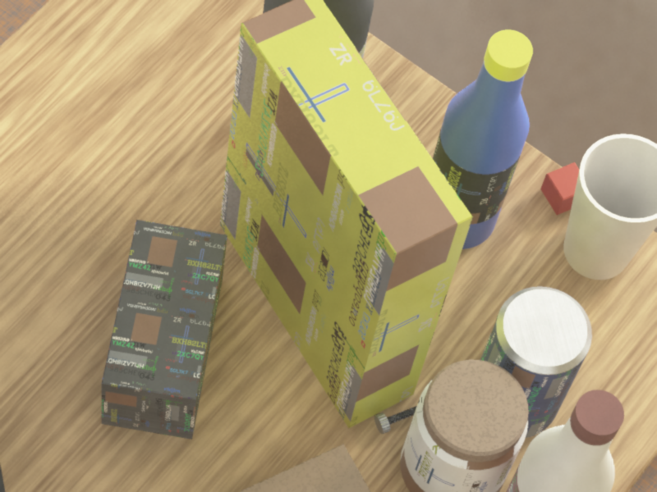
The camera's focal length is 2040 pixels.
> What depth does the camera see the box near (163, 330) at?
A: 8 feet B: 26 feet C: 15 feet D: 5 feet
D: 5 feet
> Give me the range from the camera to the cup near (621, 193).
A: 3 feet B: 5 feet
B: 5 feet
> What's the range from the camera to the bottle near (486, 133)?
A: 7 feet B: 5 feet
B: 5 feet
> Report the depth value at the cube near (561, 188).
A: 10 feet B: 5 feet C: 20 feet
B: 5 feet
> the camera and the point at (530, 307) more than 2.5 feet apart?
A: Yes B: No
A: Yes
